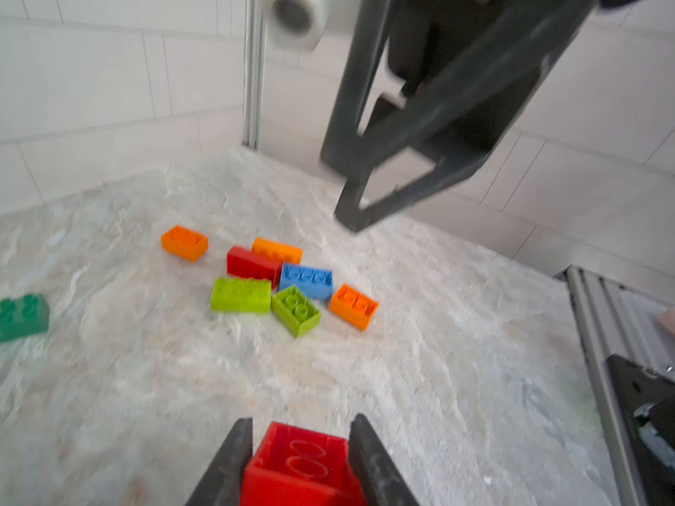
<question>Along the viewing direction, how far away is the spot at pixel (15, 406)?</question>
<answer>~6.9 inches</answer>
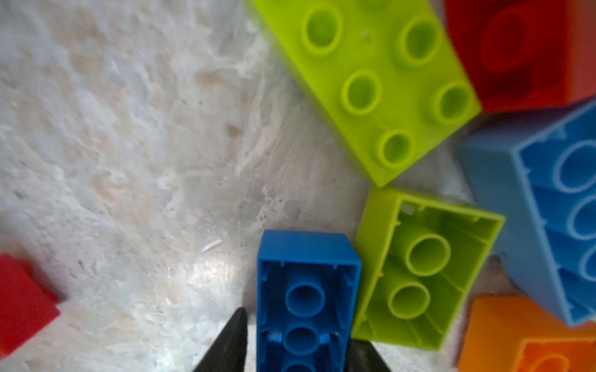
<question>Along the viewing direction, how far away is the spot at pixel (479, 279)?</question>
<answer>~3.6 inches</answer>
